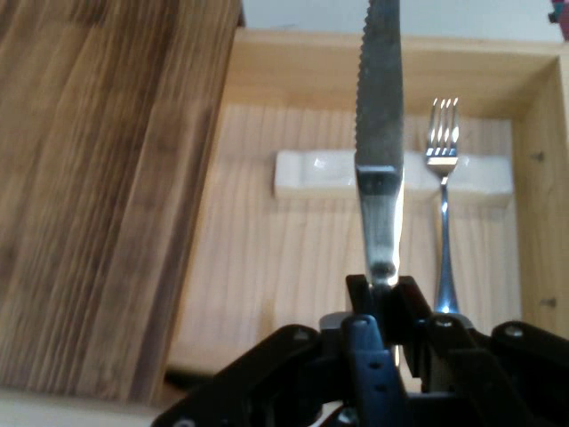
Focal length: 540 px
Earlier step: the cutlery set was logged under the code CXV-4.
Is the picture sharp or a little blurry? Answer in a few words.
A little blurry
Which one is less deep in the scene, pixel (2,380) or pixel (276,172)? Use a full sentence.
Of pixel (2,380) and pixel (276,172), the one in front from the camera's view is pixel (2,380).
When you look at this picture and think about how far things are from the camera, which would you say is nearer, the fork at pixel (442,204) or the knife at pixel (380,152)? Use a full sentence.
Of the fork at pixel (442,204) and the knife at pixel (380,152), the shallower in depth is the knife.
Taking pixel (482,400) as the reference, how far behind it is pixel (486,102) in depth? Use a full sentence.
Seen from the camera, pixel (486,102) lies further off than pixel (482,400) by about 0.410 meters.
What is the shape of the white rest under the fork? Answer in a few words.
A long, narrow bar
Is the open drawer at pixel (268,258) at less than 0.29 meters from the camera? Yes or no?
No.
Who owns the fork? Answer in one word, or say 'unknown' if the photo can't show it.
Unknown
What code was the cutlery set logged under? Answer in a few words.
CXV-4
